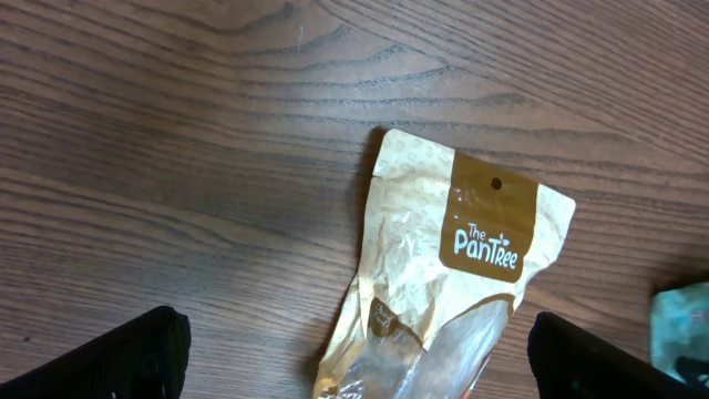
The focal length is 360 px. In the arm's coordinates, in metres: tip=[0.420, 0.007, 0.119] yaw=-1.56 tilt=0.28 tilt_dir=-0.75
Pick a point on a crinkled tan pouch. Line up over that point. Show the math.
Crinkled tan pouch: at (466, 223)
Where the gripper would land: (312, 204)
Offset right in the picture ≈ 0.084 m
Offset up in the picture ≈ -0.007 m
Picture right, in the arm's axes = (cos(yaw), sin(yaw)) = (cos(-1.56), sin(-1.56)) = (0.011, -1.000)
Picture up, in the arm's axes = (-sin(yaw), cos(yaw)) = (1.000, 0.011)
Move = offset right × picture right + offset up × picture up = 0.084 × (0.011, -1.000) + (-0.007) × (1.000, 0.011) = (-0.006, -0.084) m
New position = tip + move = (0.420, 0.007) + (-0.006, -0.084) = (0.414, -0.077) m
Length of the move = √((-0.006)² + (-0.084)²) = 0.084 m
Lined up before moving (within 0.02 m)? 0.084 ≥ 0.02, so no
